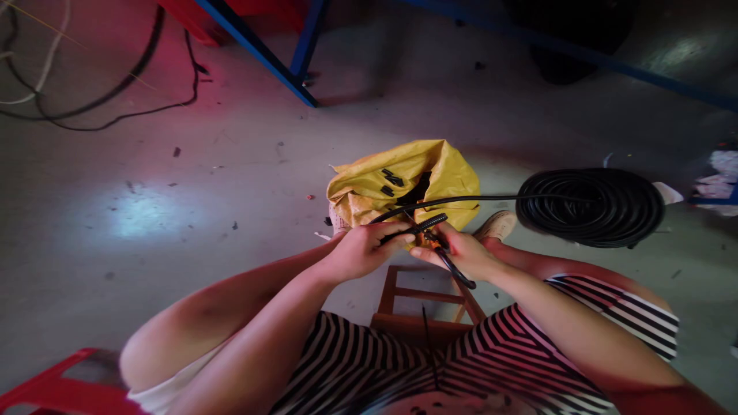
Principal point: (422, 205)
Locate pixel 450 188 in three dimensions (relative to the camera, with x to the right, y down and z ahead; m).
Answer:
(0.090, -0.071, 0.579)

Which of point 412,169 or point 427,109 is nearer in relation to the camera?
point 412,169

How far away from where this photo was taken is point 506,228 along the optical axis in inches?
27.47

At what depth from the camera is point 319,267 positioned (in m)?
0.219

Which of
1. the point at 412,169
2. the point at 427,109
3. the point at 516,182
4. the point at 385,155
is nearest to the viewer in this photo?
the point at 385,155

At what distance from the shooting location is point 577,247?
79.3 cm

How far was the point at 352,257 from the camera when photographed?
0.217m

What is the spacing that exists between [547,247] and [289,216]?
1126 mm

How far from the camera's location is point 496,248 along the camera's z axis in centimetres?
59.0

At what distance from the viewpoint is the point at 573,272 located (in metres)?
0.347

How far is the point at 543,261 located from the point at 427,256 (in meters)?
0.340

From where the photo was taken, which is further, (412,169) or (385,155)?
(412,169)

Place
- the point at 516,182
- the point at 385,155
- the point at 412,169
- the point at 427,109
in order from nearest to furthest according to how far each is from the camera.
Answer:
the point at 385,155, the point at 412,169, the point at 427,109, the point at 516,182

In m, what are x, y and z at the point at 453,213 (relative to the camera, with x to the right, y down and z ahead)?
(0.098, 0.033, 0.568)

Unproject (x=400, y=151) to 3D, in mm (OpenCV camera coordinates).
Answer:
(-56, -189, 489)

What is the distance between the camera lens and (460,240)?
0.270 m

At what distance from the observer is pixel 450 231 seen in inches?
11.15

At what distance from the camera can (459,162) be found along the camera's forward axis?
513 mm

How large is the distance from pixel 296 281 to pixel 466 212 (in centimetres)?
48.4

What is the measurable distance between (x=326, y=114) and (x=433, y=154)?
430 mm

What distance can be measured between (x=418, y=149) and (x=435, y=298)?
60.2 centimetres

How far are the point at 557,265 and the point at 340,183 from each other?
0.603m

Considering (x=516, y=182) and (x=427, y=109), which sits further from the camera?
(x=516, y=182)
